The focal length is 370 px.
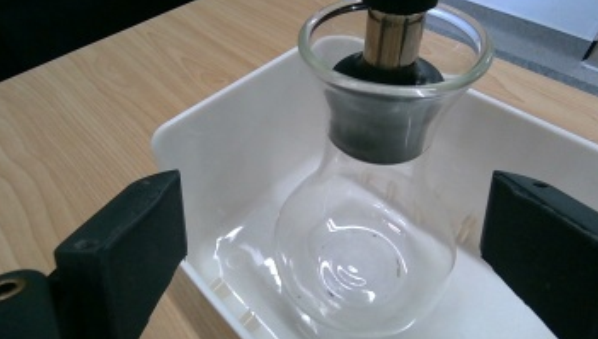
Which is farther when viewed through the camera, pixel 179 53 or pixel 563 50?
pixel 563 50

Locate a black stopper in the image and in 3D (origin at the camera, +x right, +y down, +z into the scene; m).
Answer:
[384, 106], at (0.022, -0.016, 0.096)

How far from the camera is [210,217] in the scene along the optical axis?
8.44 inches

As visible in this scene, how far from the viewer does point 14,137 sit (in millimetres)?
310

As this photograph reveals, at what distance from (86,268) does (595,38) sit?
169.9cm

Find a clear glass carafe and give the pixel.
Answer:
(367, 246)

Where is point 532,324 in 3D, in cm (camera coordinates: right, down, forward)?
(11.9, 7.9, 18.7)

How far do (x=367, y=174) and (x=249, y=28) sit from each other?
0.334 meters

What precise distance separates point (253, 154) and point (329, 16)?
118mm

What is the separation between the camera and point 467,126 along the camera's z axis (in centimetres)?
18.1

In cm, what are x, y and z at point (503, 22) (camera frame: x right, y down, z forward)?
(81.2, -58.2, 145.3)

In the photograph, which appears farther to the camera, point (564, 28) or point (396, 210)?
point (564, 28)

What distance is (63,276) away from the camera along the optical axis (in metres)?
0.063

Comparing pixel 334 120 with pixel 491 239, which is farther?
pixel 334 120

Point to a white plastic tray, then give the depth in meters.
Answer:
(222, 113), 0.185 meters

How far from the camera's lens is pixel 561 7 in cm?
129.6

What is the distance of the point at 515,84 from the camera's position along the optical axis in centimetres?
31.9

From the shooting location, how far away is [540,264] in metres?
0.078

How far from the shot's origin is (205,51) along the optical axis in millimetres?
381

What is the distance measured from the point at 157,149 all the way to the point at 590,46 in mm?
1638
